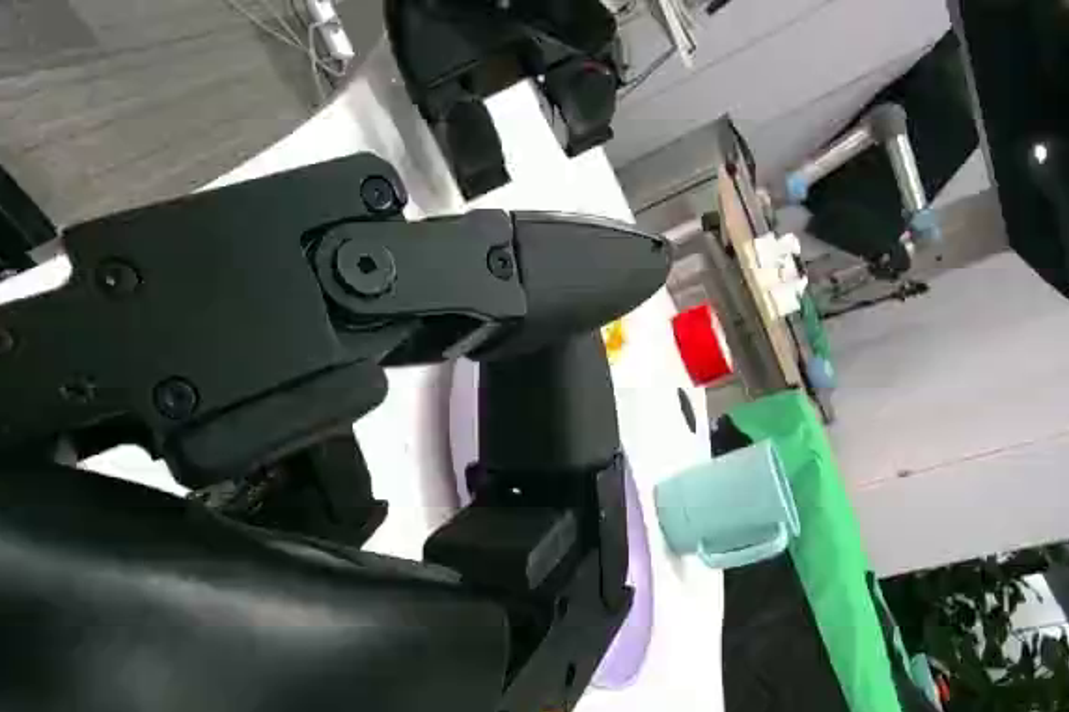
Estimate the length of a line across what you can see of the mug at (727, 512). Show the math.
True span ≈ 9.0 cm
Endpoints: (709, 458), (745, 564)
Apparent span = √((745 - 709)² + (564 - 458)²) = 112 px
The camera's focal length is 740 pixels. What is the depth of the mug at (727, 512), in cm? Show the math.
Distance = focal length × true span / apparent span = 740 × 9.0 / 112 = 59.5 cm
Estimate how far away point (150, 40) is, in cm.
115.1
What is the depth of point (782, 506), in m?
0.537
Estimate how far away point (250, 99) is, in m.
1.314
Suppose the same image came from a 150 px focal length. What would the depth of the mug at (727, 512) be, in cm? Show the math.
Distance = focal length × true span / apparent span = 150 × 9.0 / 112 = 12.1 cm
